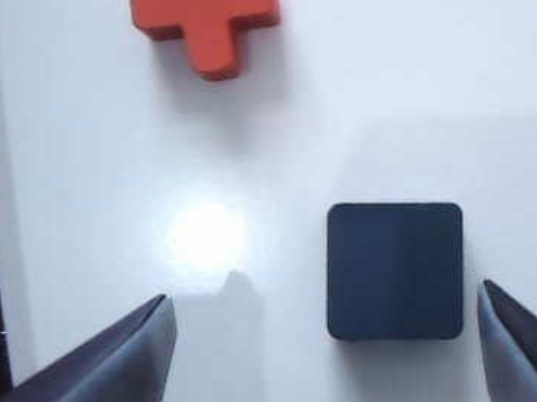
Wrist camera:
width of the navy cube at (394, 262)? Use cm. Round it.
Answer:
3
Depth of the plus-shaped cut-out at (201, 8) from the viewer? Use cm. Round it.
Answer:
17
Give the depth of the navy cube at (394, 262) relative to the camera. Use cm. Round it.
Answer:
17
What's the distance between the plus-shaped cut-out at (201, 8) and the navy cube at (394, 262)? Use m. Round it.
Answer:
0.08
